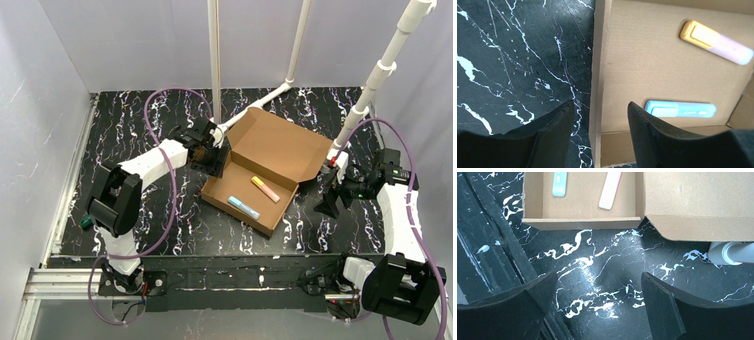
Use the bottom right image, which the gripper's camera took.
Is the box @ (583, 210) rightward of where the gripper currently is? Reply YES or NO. NO
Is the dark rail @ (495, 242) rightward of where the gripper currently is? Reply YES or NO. NO
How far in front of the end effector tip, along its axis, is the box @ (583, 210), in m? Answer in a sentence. The box @ (583, 210) lies ahead of the gripper tips, along the gripper axis, by 0.167 m.
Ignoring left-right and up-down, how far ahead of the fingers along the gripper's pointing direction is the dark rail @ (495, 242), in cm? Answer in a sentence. Looking down the gripper's axis, the fingertips are behind the dark rail @ (495, 242) by 14.2 cm.
